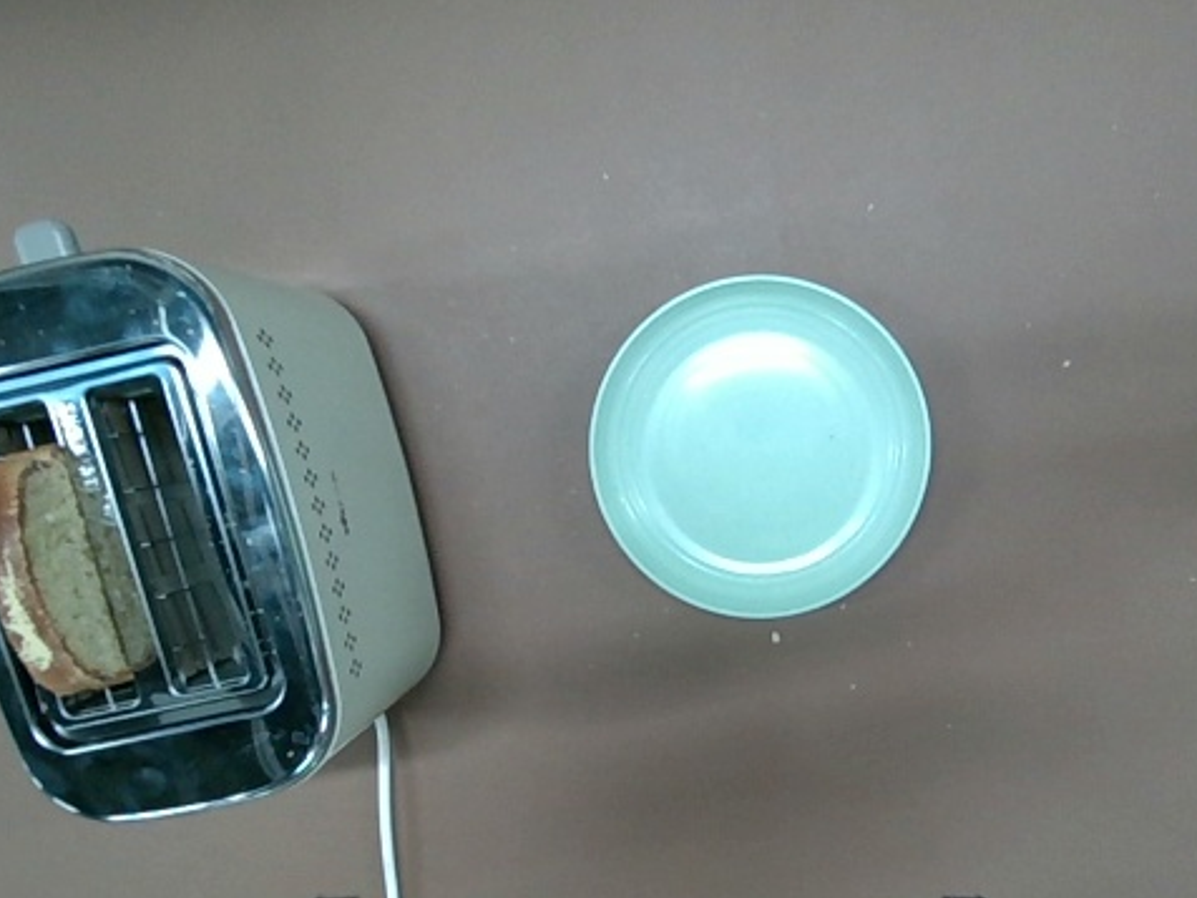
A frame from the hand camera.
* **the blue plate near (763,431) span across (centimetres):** 19.9
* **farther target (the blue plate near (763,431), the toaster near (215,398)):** blue plate
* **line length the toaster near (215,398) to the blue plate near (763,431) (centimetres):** 29.6
